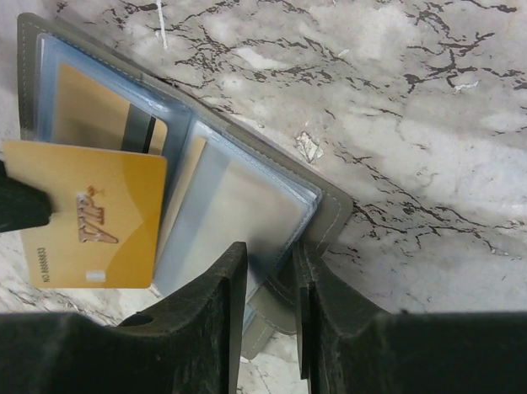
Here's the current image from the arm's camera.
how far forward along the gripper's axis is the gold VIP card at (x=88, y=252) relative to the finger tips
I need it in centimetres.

0.8 cm along the approach axis.

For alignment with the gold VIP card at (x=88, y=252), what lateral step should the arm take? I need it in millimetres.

About 83 mm to the left, I think.

